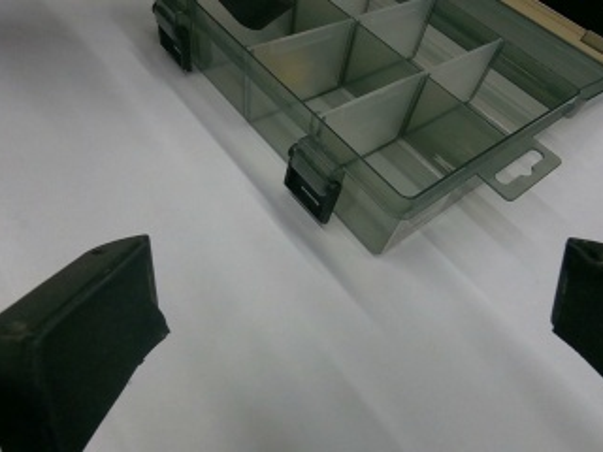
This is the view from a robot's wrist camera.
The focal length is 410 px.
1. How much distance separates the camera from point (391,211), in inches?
5.8 inches.
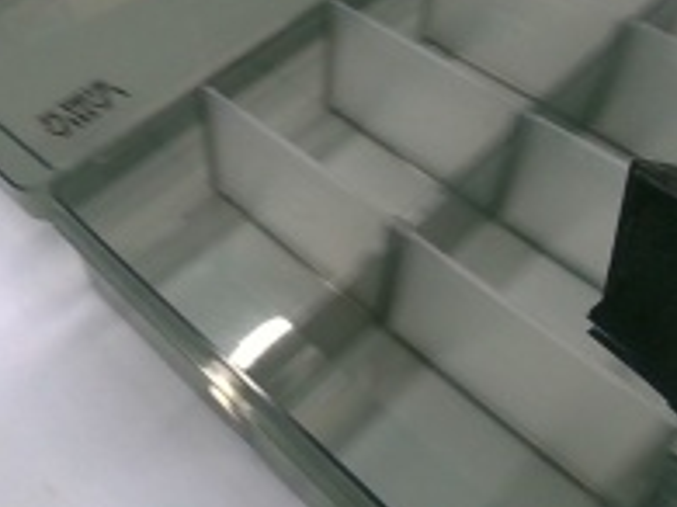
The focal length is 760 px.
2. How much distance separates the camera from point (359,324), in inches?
7.8 inches.
